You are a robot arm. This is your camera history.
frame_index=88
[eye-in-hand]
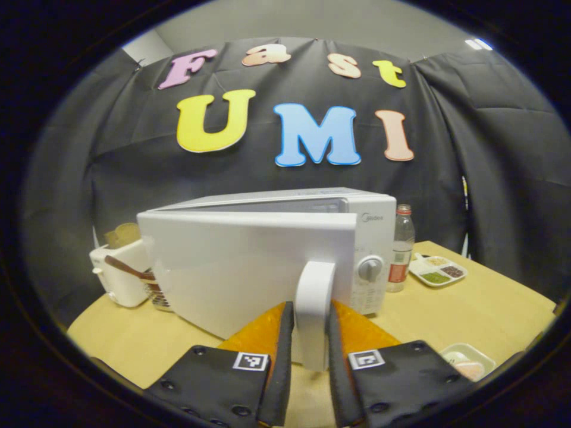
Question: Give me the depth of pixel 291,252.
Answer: ~138 mm.

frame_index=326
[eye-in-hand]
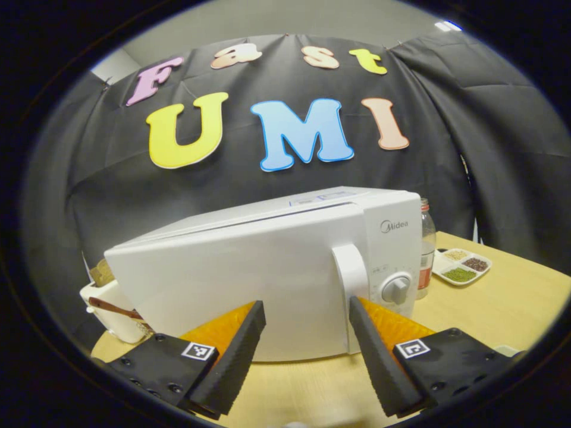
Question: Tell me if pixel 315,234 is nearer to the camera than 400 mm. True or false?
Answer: True.

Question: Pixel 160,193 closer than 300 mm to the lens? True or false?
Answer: False.

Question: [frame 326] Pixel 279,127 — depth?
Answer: ~632 mm.

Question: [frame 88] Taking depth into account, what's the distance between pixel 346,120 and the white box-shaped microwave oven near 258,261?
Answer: ~822 mm.

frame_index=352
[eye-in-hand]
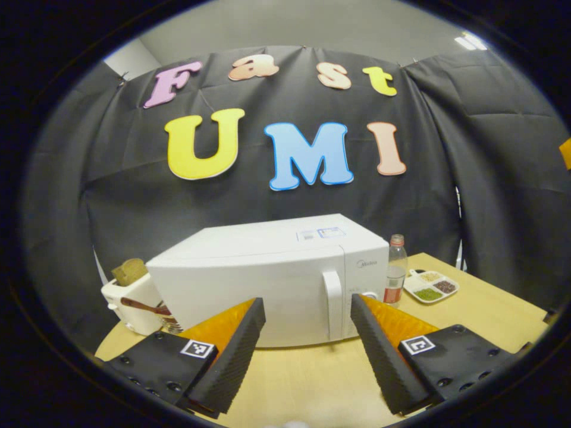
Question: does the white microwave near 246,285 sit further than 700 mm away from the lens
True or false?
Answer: False.

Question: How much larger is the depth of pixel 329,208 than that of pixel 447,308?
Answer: ~456 mm.

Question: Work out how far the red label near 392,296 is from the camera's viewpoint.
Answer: ~385 mm.

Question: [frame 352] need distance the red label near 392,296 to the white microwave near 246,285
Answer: ~367 mm.

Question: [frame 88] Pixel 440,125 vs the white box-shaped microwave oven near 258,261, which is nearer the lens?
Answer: The white box-shaped microwave oven near 258,261.

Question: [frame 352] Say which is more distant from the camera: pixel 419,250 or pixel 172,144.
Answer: Pixel 419,250.

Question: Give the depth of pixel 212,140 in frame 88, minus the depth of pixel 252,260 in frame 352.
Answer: 379 mm.

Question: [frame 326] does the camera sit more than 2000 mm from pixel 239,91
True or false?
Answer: False.

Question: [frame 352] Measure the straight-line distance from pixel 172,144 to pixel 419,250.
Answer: ~1301 mm.

